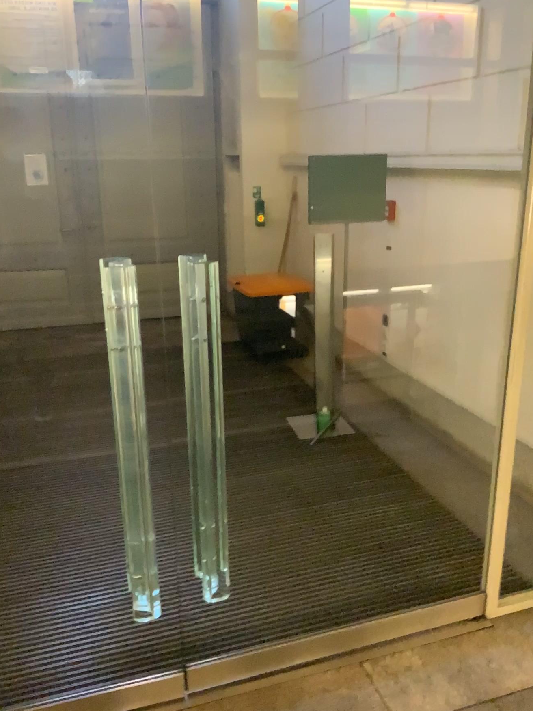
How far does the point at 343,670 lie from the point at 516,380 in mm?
1231

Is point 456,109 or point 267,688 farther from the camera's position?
point 456,109

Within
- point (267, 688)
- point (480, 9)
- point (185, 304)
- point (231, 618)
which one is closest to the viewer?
point (185, 304)

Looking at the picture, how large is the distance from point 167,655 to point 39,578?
830 millimetres

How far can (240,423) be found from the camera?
461 centimetres

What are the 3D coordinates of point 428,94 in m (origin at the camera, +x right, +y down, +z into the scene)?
(1.03, -1.66, 4.11)

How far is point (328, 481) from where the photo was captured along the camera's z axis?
3813 millimetres

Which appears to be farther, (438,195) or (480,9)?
(438,195)

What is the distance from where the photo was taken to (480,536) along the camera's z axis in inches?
128

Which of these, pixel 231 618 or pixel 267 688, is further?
pixel 231 618

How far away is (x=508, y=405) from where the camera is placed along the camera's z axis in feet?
7.77

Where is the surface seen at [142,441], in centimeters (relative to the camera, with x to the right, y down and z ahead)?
(-39, 27, 206)

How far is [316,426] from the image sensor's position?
4.39 metres

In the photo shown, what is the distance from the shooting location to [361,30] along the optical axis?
191 inches

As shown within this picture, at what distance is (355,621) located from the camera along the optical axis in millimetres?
2630

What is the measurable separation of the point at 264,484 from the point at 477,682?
1698mm

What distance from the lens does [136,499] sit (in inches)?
82.5

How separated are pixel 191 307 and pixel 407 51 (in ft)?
10.5

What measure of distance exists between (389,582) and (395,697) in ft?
2.12

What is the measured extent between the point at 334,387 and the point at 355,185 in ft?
4.50

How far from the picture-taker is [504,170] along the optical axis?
3.42m

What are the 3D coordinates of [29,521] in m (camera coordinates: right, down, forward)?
(-1.23, 0.86, 3.41)

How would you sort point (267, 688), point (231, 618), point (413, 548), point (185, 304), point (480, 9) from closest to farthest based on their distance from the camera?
1. point (185, 304)
2. point (267, 688)
3. point (231, 618)
4. point (413, 548)
5. point (480, 9)
